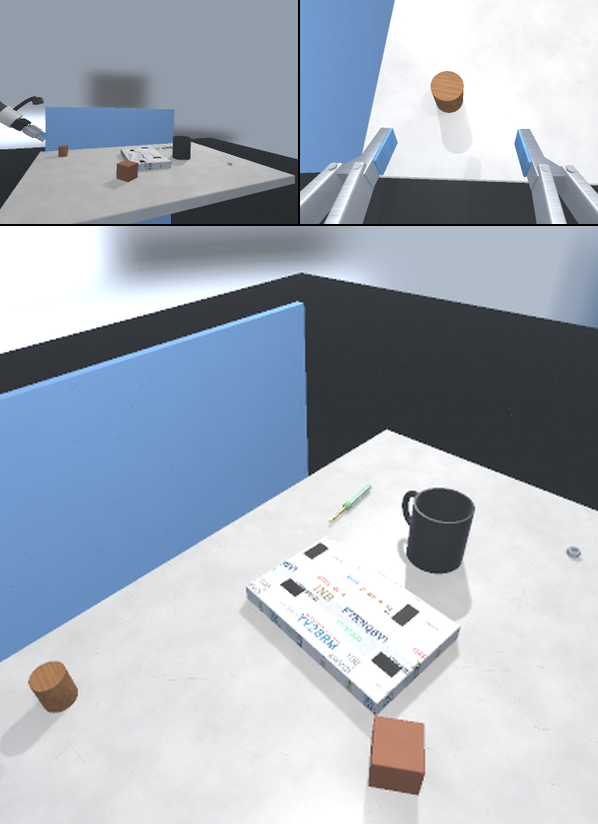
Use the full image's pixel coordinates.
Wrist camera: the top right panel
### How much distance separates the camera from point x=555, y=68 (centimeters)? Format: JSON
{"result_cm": 24.4}

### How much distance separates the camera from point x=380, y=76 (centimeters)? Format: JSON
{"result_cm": 25.6}

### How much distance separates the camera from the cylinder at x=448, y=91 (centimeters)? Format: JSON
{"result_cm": 19.6}

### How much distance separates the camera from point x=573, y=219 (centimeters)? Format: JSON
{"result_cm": 93.3}

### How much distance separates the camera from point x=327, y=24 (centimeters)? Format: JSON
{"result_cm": 49.5}

